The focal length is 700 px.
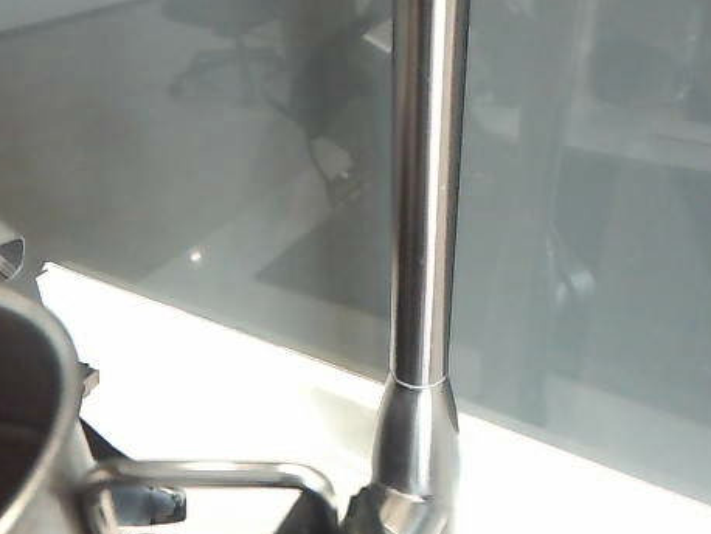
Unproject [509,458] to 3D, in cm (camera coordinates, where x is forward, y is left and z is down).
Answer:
(36.8, -8.1, 10.0)

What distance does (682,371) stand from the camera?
307 millimetres

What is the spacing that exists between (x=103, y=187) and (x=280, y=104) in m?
0.158

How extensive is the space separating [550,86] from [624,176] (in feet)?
0.155

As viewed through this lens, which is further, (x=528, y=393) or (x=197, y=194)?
(x=197, y=194)

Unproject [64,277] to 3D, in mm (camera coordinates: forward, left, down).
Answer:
(520, 206, 7)

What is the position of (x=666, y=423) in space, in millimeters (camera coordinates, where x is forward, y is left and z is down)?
(323, -145, 73)

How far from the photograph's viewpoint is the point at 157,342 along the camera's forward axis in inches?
18.45

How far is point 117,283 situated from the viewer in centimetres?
49.8

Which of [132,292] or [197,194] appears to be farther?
[132,292]

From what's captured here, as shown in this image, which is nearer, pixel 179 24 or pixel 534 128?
pixel 534 128

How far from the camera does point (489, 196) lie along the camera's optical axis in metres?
0.315

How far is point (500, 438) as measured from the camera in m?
0.376

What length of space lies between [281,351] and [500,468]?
0.506 feet

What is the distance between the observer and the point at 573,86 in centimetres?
27.1

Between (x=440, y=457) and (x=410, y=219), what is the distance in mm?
112

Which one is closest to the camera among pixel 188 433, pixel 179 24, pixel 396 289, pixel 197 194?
pixel 396 289

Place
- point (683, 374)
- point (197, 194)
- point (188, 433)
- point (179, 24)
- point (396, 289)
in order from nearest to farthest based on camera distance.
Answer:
point (396, 289) → point (683, 374) → point (179, 24) → point (197, 194) → point (188, 433)

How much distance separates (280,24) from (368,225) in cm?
10.5

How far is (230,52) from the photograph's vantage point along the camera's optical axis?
0.347m

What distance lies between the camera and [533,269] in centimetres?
32.3

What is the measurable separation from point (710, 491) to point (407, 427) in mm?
155

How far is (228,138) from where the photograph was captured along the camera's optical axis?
377 mm
